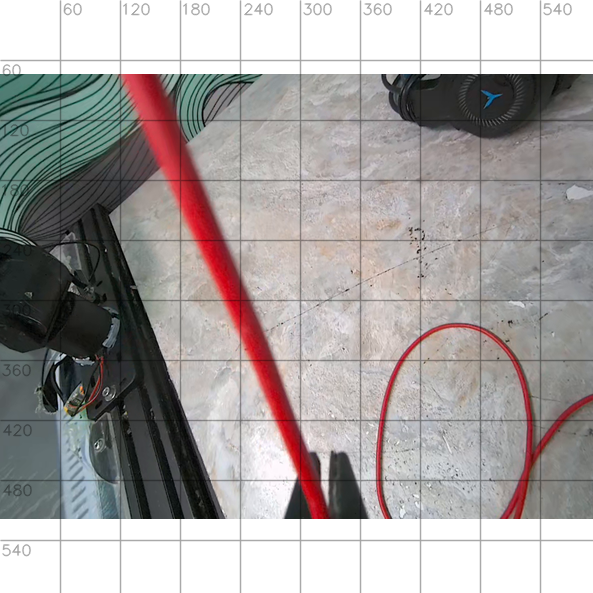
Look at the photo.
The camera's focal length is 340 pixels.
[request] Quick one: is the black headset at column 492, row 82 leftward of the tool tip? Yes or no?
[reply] No.
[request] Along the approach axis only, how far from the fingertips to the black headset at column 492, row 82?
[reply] 280 mm.
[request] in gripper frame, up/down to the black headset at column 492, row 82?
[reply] 94 mm up.
